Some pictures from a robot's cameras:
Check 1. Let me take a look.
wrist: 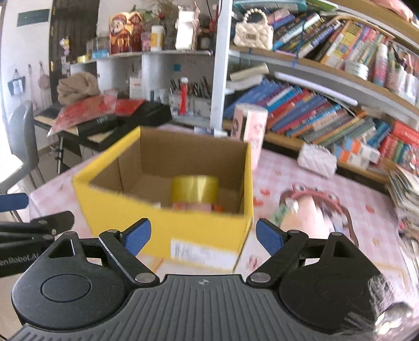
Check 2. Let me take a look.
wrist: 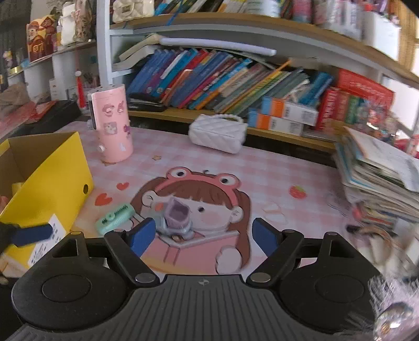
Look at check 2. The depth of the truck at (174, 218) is 9.7 inches.
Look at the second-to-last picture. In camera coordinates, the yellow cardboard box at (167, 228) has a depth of 8.8 inches.
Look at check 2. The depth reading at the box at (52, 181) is 8.3 inches.
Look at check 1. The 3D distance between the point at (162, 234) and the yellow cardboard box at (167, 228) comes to 0.7 inches.
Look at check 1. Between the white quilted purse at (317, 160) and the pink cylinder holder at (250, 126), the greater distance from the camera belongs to the white quilted purse.
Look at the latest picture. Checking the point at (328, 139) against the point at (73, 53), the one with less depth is the point at (328, 139).
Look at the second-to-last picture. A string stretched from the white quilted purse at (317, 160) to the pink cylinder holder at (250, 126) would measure 9.6 inches.
